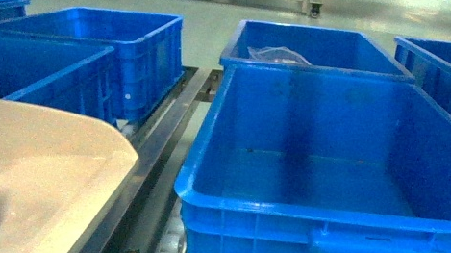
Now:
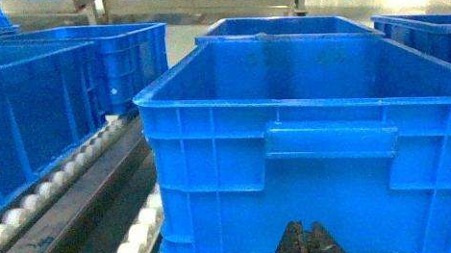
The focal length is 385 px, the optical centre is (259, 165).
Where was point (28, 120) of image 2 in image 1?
hidden
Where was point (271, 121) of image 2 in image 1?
[317, 229]
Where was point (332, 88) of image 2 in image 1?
[353, 126]
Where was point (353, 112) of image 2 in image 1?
[402, 232]
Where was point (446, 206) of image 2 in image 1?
out of view
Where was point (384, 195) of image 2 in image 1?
out of view
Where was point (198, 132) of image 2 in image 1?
[240, 230]
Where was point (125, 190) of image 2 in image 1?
[138, 223]
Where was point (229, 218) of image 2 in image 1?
out of view
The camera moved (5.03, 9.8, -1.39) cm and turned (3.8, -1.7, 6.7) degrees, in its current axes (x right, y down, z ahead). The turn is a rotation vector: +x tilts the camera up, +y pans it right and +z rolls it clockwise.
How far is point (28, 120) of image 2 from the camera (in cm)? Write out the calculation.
Match in image 1: hidden, so can't triangulate
Depth by eye ~ 52.9 cm
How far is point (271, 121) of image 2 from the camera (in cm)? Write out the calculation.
Match in image 1: (317, 229)
Lens distortion: small
Corrected for the turn = (317, 229) rotated by (-3.8, 1.7, -6.7) degrees = (338, 248)
Disparity in y = 248 - 121 = 127 px
Pixels from centre = 248 - 165 = 83 px
Depth = (focal length * move down - pixels from centre * move ahead) / disparity = (385 * 9.8 - 83 * (-1.39)) / 127 = (3773 - (-115.37)) / 127 = 3888.37 / 127 = 30.6 cm
